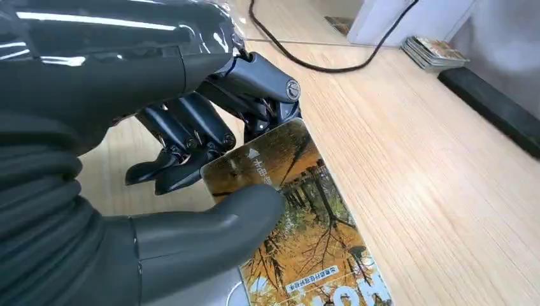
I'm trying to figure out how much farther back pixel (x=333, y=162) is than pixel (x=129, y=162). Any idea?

3.9 centimeters.

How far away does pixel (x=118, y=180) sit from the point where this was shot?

16.7 centimeters.

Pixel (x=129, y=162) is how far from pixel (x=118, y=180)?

1.5 centimeters.

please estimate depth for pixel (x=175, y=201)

16.8 centimeters.

